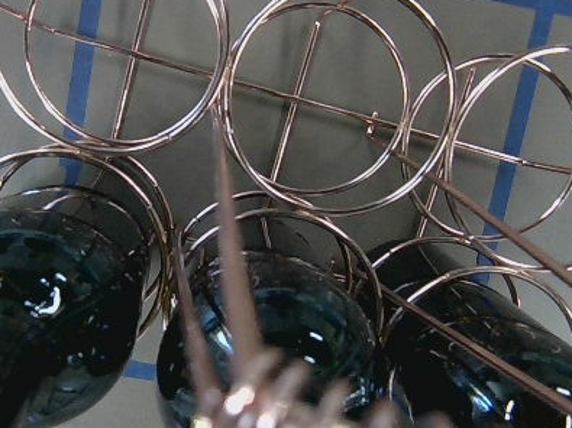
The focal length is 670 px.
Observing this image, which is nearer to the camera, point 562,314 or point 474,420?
point 474,420

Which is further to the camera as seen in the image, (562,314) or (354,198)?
(562,314)

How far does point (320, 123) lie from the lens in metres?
0.364

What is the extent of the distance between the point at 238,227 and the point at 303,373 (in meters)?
0.130

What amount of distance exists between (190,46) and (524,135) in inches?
7.45

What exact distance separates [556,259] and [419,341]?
176mm

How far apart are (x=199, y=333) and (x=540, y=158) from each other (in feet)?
0.858

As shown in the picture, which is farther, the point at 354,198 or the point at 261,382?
the point at 354,198

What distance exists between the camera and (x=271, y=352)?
7.12 inches

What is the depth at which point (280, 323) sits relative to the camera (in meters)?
0.192

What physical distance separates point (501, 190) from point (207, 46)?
7.12 inches

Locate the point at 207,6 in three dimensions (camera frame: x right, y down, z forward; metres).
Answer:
(-0.041, -0.108, 0.348)

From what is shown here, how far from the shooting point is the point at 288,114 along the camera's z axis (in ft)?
1.179

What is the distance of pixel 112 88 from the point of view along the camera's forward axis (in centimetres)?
34.9

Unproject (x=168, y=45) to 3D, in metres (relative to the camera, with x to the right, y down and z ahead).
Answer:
(-0.061, -0.088, 0.349)

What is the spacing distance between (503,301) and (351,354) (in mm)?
91

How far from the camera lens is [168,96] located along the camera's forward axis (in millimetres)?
352

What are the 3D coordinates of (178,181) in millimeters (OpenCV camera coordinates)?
(-58, -18, 359)

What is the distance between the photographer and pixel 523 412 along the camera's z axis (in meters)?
0.209

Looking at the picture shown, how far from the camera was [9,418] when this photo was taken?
13.7 centimetres

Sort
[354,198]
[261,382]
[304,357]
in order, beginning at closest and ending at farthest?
[261,382] → [304,357] → [354,198]

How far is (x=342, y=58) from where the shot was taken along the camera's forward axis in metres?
0.360

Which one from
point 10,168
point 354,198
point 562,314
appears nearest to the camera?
point 10,168
